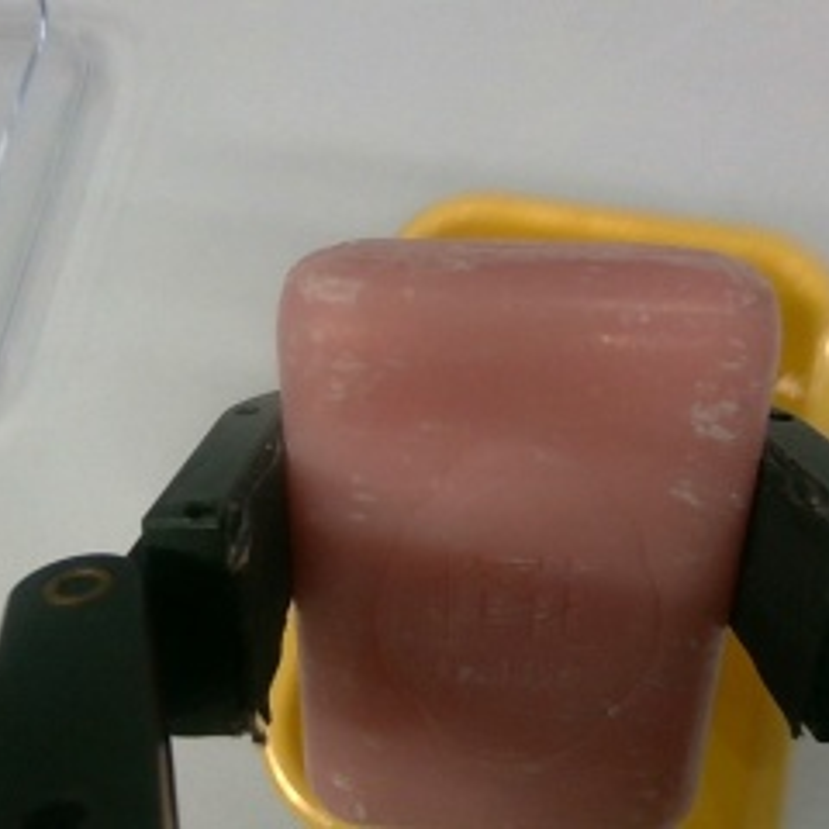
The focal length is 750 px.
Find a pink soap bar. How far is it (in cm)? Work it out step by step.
Location: (526, 385)
Opposite edges: (295, 535), (740, 535)
Size in the image = 740 − 295 = 445 px
True size ≈ 4.5 cm
Depth = focal length × true size ÷ size in the image = 750 × 4.5 ÷ 445 = 7.6 cm
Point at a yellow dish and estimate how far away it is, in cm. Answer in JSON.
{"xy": [747, 751], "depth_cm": 12.8}
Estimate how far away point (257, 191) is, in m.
0.21
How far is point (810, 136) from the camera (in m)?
0.19
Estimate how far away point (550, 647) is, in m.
0.07
